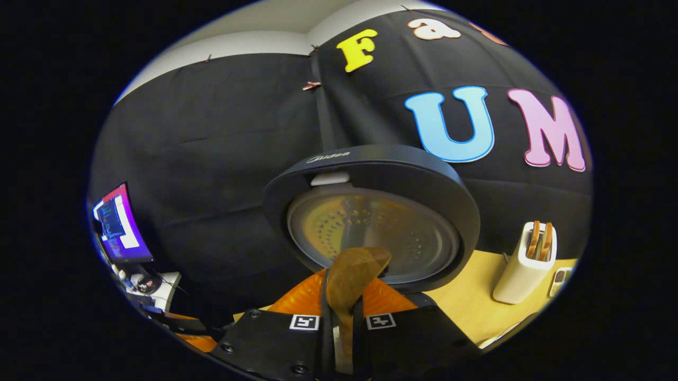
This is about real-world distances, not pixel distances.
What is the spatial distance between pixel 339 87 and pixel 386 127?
33.3 centimetres

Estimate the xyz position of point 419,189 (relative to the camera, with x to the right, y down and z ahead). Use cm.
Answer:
(5.0, -0.3, 10.1)

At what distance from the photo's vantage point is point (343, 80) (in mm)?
630

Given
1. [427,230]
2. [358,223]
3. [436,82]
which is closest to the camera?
[427,230]

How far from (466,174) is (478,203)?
0.141 m

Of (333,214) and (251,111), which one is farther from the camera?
(251,111)

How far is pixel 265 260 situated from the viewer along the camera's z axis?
100.6 cm

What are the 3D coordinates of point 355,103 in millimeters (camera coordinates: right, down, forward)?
(65, -451, 638)

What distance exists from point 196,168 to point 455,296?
4.078 feet

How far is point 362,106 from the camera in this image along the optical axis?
2.065ft

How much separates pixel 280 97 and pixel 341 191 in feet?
3.484

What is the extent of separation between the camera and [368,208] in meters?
0.138

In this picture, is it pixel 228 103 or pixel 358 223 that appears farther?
pixel 228 103

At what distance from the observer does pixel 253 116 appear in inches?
33.89

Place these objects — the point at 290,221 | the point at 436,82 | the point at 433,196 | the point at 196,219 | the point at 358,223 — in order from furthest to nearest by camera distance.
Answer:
the point at 196,219 → the point at 436,82 → the point at 290,221 → the point at 358,223 → the point at 433,196

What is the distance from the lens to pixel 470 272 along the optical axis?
0.345m

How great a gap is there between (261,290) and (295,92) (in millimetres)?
1517

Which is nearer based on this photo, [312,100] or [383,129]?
[383,129]

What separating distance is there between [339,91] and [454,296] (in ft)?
3.227

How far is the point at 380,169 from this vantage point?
0.101 metres

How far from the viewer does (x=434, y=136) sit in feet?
1.695

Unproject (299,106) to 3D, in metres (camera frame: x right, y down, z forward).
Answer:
(-0.232, -0.560, 0.805)

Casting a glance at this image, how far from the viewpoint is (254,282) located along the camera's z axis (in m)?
0.920
